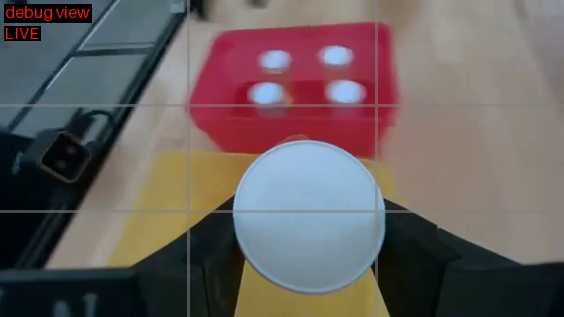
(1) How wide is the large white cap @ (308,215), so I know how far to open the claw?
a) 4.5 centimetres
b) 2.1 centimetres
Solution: a
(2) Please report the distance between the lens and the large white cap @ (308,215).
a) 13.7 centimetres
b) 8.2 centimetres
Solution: b
